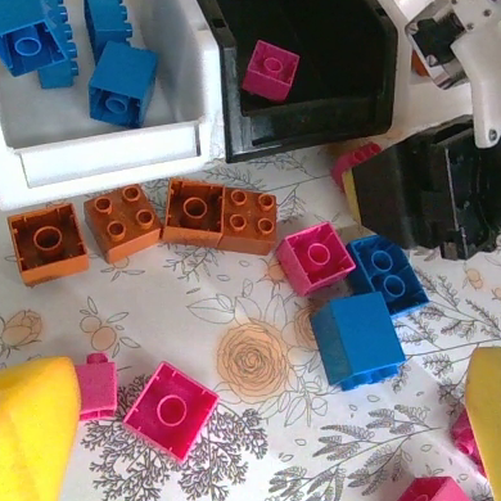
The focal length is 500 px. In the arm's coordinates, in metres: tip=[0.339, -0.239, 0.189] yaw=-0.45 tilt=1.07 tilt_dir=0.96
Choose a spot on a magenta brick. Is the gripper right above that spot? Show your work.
Magenta brick: pixel (168, 410)
Where the gripper would land: (176, 464)
Gap right in the picture: about -0.006 m
Gap up in the picture: about 0.022 m
Picture right, in the arm's axes = (cos(yaw), sin(yaw)) = (cos(-0.45), sin(-0.45)) = (0.900, -0.435)
Picture up, in the arm's axes = (-sin(yaw), cos(yaw)) = (0.435, 0.900)
Move = gap right * picture right + gap up * picture up = -0.006 * (0.900, -0.435) + 0.022 * (0.435, 0.900) = (0.004, 0.022) m
Target = tip + move = (0.339, -0.239) + (0.004, 0.022) = (0.343, -0.217) m
Distance to move = sqrt(0.004^2 + 0.022^2) = 0.022 m
Lined up (within 0.02 m)? 0.022 >= 0.02, so no
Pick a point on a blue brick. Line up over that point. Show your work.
Blue brick: pixel (357, 339)
Where the gripper would land: (176, 464)
Gap right in the picture: about 0.084 m
Gap up in the picture: about 0.056 m
Picture right, in the arm's axes = (cos(yaw), sin(yaw)) = (cos(-0.45), sin(-0.45)) = (0.900, -0.435)
Picture up, in the arm's axes = (-sin(yaw), cos(yaw)) = (0.435, 0.900)
Move = gap right * picture right + gap up * picture up = 0.084 * (0.900, -0.435) + 0.056 * (0.435, 0.900) = (0.100, 0.014) m
Target = tip + move = (0.339, -0.239) + (0.100, 0.014) = (0.439, -0.225) m
Distance to move = sqrt(0.100^2 + 0.014^2) = 0.101 m
Lined up to begin with (within 0.02 m)? 0.101 >= 0.02, so no
